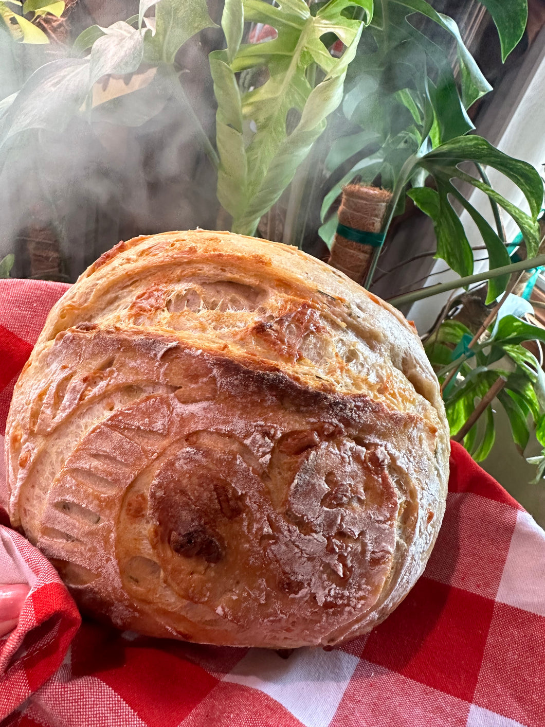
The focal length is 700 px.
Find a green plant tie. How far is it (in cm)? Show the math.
Pixel: (457, 355)
Endpoints: (446, 397), (468, 333)
Size in the image = √((468 − 446)² + (397 − 333)²) = 68 px
Actual size ≈ 6.7 cm
Depth = focal length × actual size / size in the image = 700 × 6.7 / 68 = 69.0 cm
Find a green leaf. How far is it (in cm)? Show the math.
Pixel: (491, 248)
Endpoints: (449, 182), (504, 290)
Size in the image = √((504 − 449)² + (290 − 182)²) = 121 px
Actual size ≈ 10.0 cm
Depth = focal length × actual size / size in the image = 700 × 10.0 / 121 = 57.9 cm
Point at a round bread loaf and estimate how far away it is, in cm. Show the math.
Pixel: (228, 444)
Endpoints: (31, 357), (434, 538)
Size in the image = √((434 − 31)² + (538 − 357)²) = 442 px
Actual size ≈ 23.7 cm
Depth = focal length × actual size / size in the image = 700 × 23.7 / 442 = 37.5 cm
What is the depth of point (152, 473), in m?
0.367
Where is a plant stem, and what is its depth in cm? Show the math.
Pixel: (193, 118)
Endpoints: (167, 68), (218, 168)
Size in the image = √((218 − 167)² + (168 − 68)²) = 112 px
Actual size ≈ 8.8 cm
Depth = focal length × actual size / size in the image = 700 × 8.8 / 112 = 55.0 cm
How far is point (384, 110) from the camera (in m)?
0.599
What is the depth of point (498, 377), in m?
0.656
